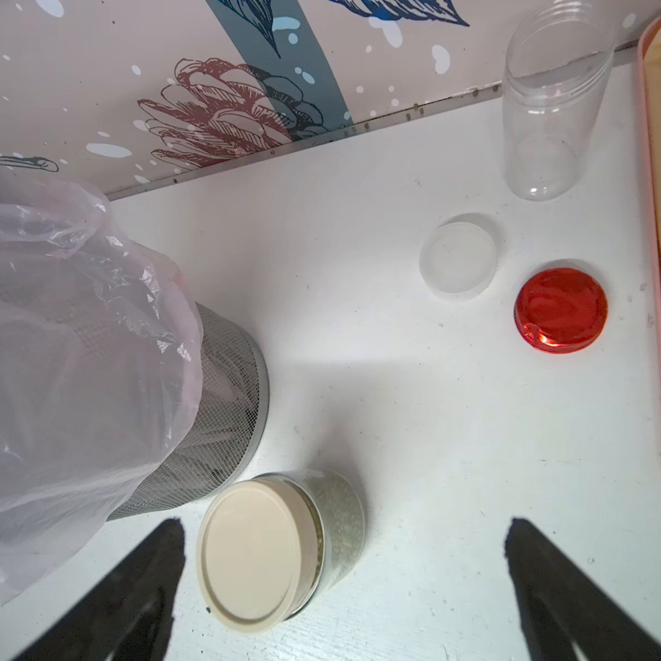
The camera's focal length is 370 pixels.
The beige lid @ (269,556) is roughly 82 millimetres across.
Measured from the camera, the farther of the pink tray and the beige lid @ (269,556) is the pink tray.
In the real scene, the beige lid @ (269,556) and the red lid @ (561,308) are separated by 267 millimetres, point to point.
